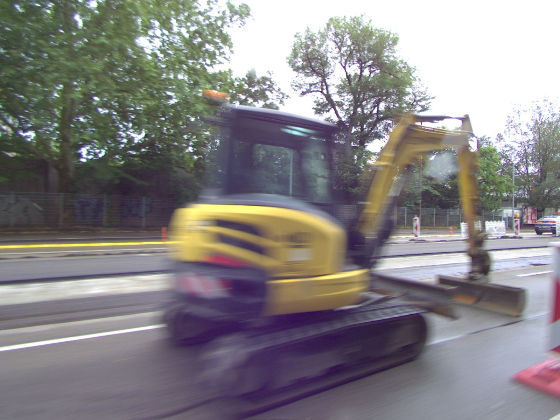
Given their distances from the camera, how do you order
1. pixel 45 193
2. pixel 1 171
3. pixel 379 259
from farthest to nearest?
pixel 45 193 > pixel 1 171 > pixel 379 259

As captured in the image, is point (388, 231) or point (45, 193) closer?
point (388, 231)

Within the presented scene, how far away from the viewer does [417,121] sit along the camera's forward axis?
15.3 ft

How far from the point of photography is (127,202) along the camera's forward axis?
27039 millimetres

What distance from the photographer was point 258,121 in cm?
364

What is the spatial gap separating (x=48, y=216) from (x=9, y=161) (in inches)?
188

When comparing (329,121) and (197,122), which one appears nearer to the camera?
(197,122)

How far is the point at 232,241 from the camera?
296 cm

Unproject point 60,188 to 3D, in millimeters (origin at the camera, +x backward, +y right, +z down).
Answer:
(-22784, -14495, -1350)

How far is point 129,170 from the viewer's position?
24.7m

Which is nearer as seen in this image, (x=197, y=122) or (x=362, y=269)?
(x=197, y=122)

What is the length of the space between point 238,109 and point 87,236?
1934cm

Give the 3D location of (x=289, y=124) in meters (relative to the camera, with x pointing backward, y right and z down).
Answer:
(-3.70, 0.10, -0.88)

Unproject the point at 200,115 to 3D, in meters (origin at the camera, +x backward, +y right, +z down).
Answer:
(-3.46, -0.80, -0.91)

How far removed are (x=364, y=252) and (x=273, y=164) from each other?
146cm

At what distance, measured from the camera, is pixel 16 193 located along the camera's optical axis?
78.9 ft

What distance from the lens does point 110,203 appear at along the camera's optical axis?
2410cm

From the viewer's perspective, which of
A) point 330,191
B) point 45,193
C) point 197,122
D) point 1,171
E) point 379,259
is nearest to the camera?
point 197,122

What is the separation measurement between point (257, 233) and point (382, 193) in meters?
1.88

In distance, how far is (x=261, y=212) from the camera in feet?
9.35

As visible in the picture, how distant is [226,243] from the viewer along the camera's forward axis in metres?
2.97

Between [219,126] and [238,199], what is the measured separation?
88cm

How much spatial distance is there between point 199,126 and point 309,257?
1.64m
